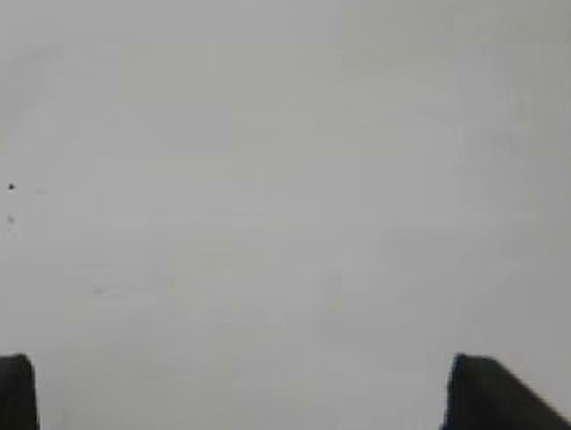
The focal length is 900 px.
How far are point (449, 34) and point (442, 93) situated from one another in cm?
4.3

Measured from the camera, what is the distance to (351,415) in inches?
14.10

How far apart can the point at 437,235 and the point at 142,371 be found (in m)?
0.14

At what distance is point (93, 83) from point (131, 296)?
0.13 m

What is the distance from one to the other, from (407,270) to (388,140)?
0.07 m

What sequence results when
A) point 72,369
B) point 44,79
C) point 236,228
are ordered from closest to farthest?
point 72,369 < point 236,228 < point 44,79

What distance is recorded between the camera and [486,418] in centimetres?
10.9

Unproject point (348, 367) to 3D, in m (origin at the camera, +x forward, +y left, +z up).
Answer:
(0.369, -0.025, -0.062)

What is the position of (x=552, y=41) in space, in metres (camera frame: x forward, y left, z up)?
(0.478, -0.138, 0.090)

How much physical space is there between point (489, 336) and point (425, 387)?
37 millimetres

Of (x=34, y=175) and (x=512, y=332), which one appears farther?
(x=34, y=175)

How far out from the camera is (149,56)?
0.47m

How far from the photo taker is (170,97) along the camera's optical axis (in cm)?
45.2

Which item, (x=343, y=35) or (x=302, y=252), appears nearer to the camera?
(x=302, y=252)

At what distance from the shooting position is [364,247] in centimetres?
40.3

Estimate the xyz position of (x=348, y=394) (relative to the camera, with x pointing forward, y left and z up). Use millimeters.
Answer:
(363, -25, -72)

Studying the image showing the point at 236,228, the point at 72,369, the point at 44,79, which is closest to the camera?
the point at 72,369

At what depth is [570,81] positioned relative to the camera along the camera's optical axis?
1.514ft

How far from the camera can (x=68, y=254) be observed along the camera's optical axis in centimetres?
39.8

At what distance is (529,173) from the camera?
0.43 m

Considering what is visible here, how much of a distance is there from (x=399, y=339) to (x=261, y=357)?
0.189ft

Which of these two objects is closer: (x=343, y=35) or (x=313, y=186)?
(x=313, y=186)

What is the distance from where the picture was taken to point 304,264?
0.40 m
